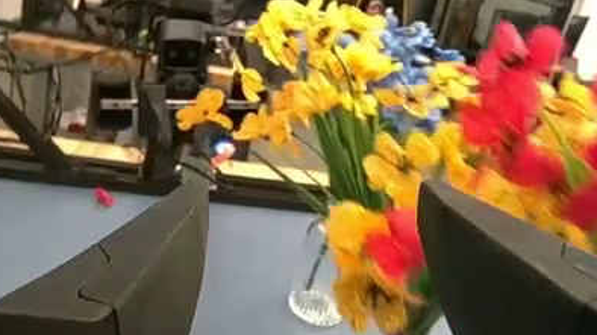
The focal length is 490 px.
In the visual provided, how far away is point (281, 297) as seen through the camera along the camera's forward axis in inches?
22.19

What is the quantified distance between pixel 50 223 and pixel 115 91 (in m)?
0.198

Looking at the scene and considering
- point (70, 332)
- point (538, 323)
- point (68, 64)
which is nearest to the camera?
point (70, 332)

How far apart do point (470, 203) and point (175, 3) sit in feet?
1.667

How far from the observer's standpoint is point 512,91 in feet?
0.464

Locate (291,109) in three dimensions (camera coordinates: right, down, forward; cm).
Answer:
(-0.4, -3.2, 26.8)

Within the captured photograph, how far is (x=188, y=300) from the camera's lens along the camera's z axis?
9.1 centimetres

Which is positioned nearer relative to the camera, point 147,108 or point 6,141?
point 147,108

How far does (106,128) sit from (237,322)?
245 millimetres

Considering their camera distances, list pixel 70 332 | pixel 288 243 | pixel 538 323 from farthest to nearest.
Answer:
pixel 288 243
pixel 538 323
pixel 70 332

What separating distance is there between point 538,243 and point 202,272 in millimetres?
60

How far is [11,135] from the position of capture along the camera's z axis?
0.759 metres

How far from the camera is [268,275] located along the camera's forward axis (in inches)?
23.60

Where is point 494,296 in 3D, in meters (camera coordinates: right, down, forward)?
(0.031, 0.020, 0.080)

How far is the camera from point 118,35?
1.757 m

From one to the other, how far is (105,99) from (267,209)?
32.7 cm

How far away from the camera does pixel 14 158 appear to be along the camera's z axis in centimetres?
69.4

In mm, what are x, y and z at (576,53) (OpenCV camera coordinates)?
(2337, -960, 4133)

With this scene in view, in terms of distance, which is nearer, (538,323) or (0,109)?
(538,323)

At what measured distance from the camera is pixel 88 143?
0.837m

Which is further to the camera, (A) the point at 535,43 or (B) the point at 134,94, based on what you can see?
(B) the point at 134,94

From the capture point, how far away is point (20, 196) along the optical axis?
63.3 cm

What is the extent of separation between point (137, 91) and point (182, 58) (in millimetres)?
61
